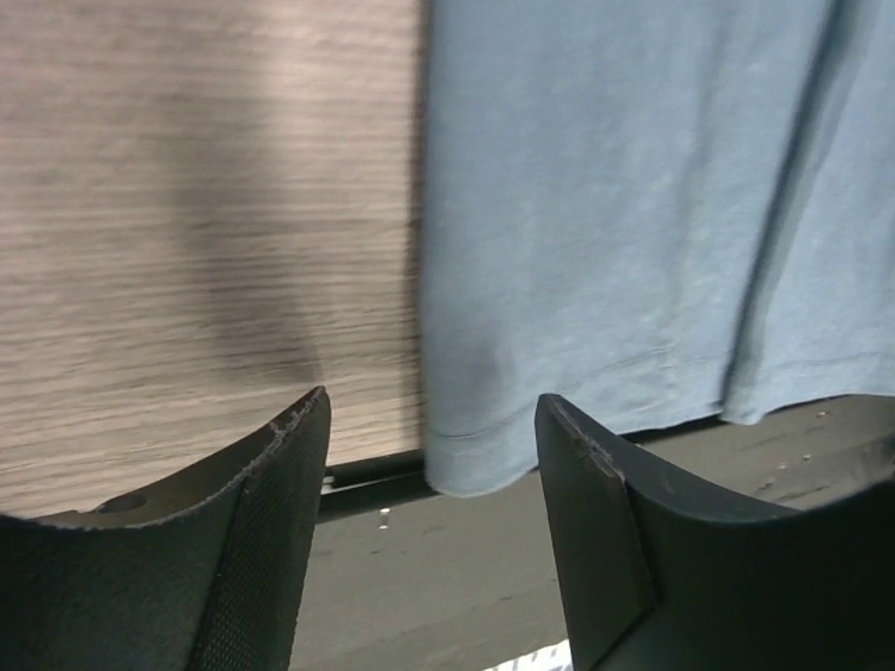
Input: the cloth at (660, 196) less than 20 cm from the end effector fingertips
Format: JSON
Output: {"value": true}
